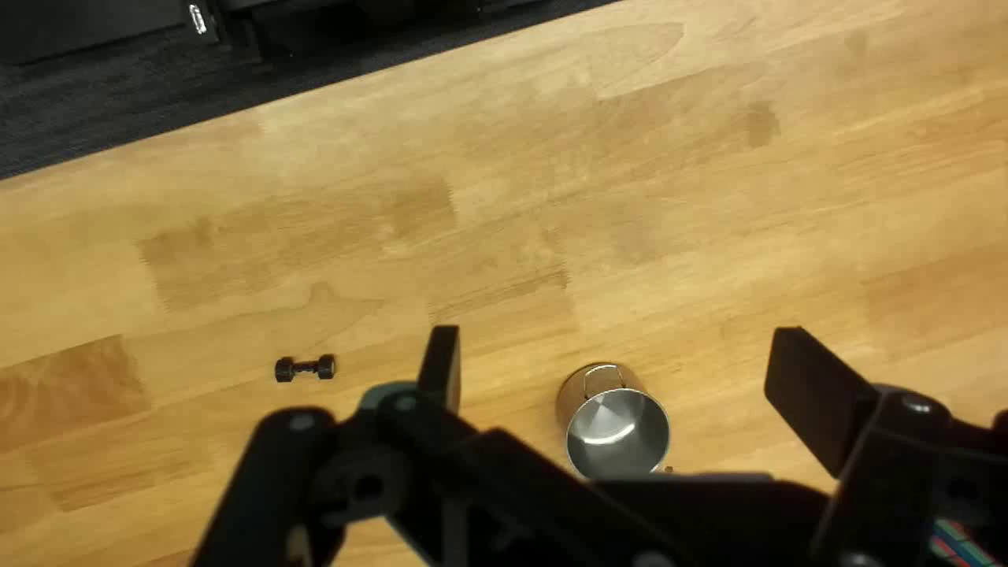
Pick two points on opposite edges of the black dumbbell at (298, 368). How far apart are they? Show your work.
Actual size ≈ 5.5 cm
Edge pixels: (274, 370), (334, 366)
Apparent size = √((334 − 274)² + (370 − 366)²) = 60 px
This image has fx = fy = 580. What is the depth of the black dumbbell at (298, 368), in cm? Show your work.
Distance = focal length × actual size ÷ apparent size = 580 × 5.5 ÷ 60 = 53.2 cm
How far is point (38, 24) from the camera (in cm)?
99.9
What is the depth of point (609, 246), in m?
0.525
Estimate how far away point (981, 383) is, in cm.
59.6
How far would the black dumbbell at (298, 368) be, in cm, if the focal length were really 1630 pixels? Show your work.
Distance = focal length × actual size ÷ apparent size = 1630 × 5.5 ÷ 60 = 149.4 cm
